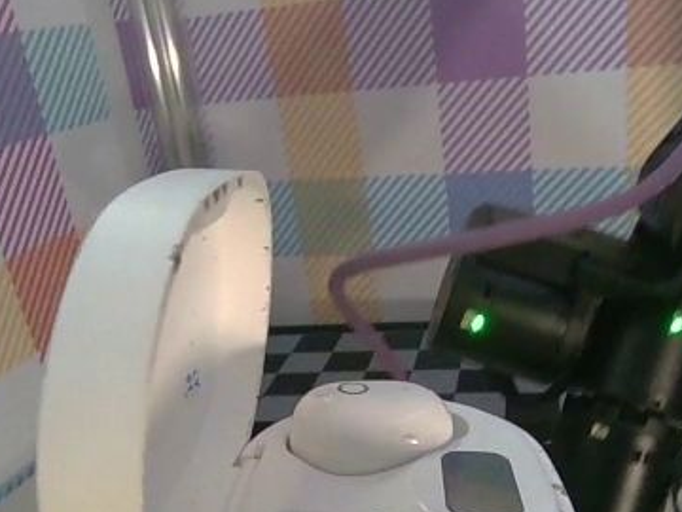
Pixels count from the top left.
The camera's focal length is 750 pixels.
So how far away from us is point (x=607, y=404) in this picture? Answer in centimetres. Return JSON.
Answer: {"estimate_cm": 31.2}
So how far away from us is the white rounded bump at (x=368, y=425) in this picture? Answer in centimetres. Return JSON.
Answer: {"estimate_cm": 8.6}
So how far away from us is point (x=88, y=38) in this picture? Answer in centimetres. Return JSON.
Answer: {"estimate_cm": 75.1}
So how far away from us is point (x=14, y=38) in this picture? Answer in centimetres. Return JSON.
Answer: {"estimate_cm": 67.1}
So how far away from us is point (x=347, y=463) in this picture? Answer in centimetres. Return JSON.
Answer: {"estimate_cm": 8.3}
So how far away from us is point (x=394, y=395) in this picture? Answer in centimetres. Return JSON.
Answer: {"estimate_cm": 9.2}
